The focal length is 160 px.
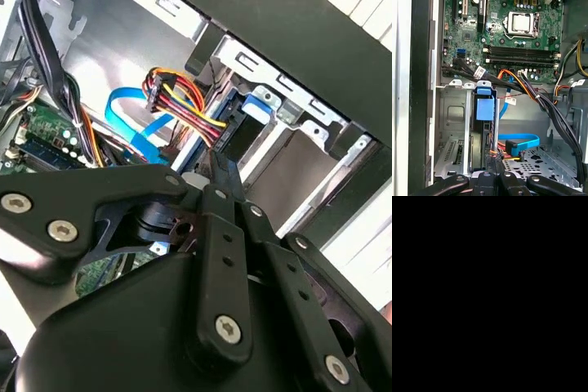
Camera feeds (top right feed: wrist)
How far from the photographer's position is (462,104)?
1.134 feet

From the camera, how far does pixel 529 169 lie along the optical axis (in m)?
0.272

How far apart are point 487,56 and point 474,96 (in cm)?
14.4

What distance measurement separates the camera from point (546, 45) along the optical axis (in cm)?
34.6

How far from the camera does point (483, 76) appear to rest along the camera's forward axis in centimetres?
26.7

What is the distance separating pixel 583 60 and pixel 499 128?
0.242 m

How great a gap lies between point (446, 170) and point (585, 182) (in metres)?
0.179

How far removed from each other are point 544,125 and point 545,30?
208 mm

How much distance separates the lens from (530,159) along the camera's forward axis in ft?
1.024

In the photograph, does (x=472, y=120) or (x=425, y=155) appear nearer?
(x=425, y=155)

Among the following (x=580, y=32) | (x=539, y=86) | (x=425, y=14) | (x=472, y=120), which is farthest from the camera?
(x=539, y=86)

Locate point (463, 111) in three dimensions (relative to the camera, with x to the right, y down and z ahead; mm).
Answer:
(-57, 29, 347)

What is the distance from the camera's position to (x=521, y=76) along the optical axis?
31.1 centimetres

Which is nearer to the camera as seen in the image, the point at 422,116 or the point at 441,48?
the point at 422,116

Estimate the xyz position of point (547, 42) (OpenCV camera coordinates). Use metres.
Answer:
(0.121, -0.116, 0.346)

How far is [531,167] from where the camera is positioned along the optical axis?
280 mm

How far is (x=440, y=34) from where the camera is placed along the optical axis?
30.8 cm

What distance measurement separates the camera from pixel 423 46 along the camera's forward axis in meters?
0.169

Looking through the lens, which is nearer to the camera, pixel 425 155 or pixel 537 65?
pixel 425 155

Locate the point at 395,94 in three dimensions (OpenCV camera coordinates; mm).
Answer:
(-201, -8, 334)

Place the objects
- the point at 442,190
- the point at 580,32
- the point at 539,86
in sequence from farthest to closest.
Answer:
the point at 539,86 > the point at 580,32 > the point at 442,190

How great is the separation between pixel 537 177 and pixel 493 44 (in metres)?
0.277
